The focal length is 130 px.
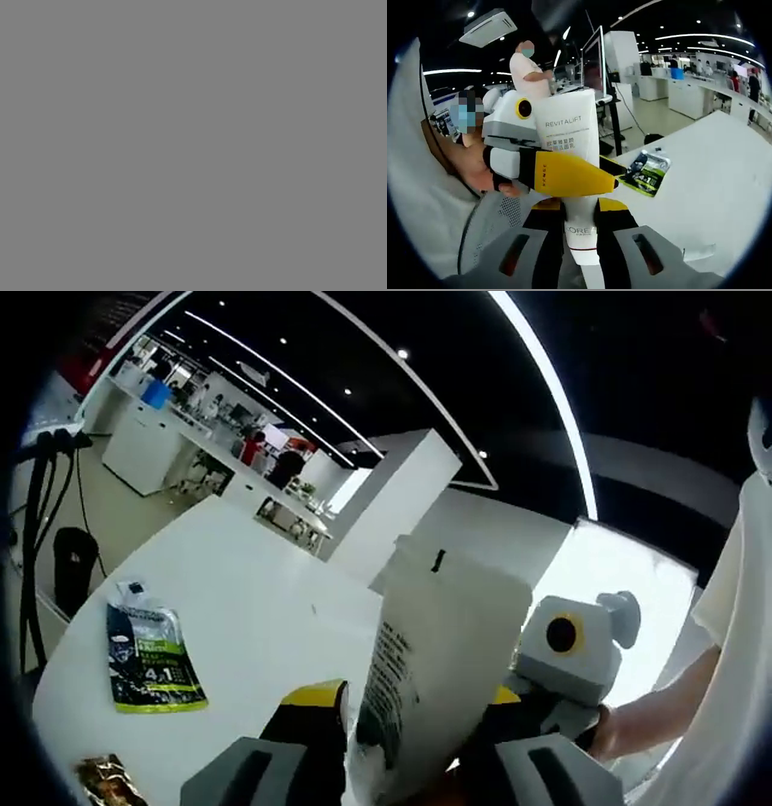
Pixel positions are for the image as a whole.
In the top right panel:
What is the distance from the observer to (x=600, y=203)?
9.2cm

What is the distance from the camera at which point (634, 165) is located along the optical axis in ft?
1.164

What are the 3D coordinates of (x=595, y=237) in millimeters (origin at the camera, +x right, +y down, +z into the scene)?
(13, 86, 89)

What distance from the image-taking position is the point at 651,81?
2.823m

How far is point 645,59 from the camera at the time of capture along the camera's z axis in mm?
3955

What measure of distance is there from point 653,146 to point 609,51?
4523 millimetres

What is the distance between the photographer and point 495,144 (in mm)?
121

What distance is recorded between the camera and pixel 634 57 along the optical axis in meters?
3.334

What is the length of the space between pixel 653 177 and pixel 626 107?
178.7 centimetres

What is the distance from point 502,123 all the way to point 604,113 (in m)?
2.054

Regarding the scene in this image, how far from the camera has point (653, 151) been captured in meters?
0.383

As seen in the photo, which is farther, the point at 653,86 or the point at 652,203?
the point at 653,86

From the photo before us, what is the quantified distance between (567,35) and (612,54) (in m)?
1.746

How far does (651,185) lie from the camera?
0.278 metres

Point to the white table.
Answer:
(712, 180)

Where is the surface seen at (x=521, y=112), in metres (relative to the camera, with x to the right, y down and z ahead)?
(-0.075, -0.037, 0.146)

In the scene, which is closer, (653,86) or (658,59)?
(653,86)

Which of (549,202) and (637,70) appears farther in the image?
(637,70)
